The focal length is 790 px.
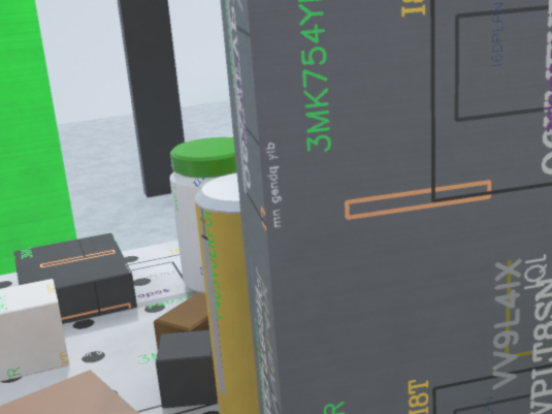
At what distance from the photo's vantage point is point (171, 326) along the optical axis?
0.48 meters

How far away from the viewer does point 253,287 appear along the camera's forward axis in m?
0.29

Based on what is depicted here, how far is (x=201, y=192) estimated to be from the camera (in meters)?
0.39

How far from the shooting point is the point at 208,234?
14.92 inches

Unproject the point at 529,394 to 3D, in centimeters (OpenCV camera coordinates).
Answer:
(9.3, 6.9, 28.4)

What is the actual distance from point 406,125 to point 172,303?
36.9 cm

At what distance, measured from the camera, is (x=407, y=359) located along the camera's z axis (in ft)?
0.88

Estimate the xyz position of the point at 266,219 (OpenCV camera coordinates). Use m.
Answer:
(-0.003, 0.004, 0.241)

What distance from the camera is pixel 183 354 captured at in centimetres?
44.2

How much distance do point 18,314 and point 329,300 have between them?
0.29 metres

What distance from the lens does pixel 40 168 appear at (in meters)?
2.18

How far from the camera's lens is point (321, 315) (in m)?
0.26

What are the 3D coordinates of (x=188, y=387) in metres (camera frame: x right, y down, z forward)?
(-0.049, 0.102, 0.444)

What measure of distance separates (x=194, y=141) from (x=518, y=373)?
35.7 centimetres

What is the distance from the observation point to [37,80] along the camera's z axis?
6.910 feet
